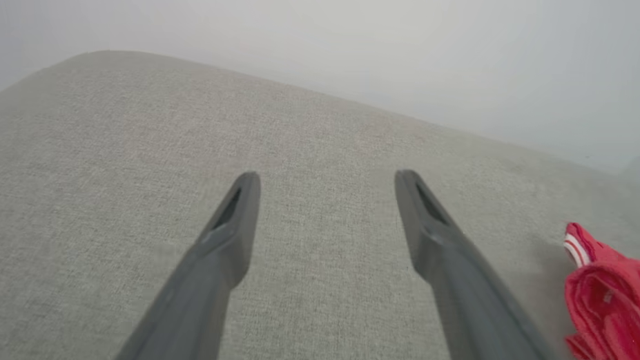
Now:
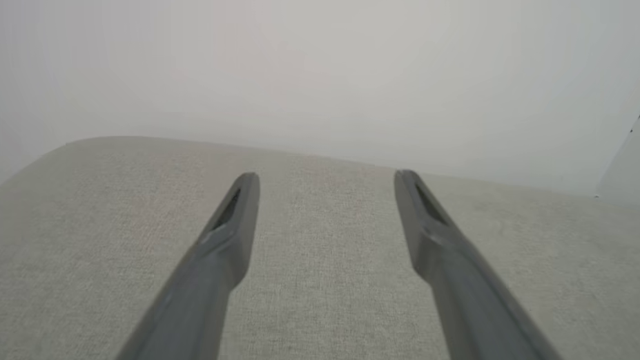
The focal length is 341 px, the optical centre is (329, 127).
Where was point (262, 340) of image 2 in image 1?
[285, 268]
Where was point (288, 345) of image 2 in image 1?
[311, 277]
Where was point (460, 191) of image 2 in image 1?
[492, 150]
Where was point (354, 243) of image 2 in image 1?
[382, 186]
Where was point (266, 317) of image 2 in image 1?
[289, 246]
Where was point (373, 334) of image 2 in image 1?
[401, 278]
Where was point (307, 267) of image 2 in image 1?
[333, 202]
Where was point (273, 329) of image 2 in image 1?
[296, 260]
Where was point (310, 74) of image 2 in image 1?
[343, 10]
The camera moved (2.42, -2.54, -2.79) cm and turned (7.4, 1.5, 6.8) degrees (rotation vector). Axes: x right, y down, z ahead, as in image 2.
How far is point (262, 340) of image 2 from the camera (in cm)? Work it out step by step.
Match in image 1: (285, 268)
Lens distortion: small
Without the rotation = (285, 268) rotated by (-7.4, -1.5, -6.8) degrees = (294, 328)
Parallax in x = 294 - 262 = 32 px
Pixels from centre = 294 - 329 = -35 px
Depth = (focal length · move right - pixels from centre · move ahead) / parallax = (341 · 2.42 - (-35) · (-2.79)) / 32 = (825.22 - 97.65) / 32 = 727.57 / 32 = 22.7 cm
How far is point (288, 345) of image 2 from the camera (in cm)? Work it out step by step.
Match in image 1: (311, 277)
Lens distortion: small
Without the rotation = (311, 277) rotated by (-7.4, -1.5, -6.8) degrees = (322, 335)
Parallax in x = 322 - 288 = 34 px
Pixels from centre = 322 - 329 = -7 px
Depth = (focal length · move right - pixels from centre · move ahead) / parallax = (341 · 2.42 - (-7) · (-2.79)) / 34 = (825.22 - 19.53) / 34 = 805.69 / 34 = 23.7 cm
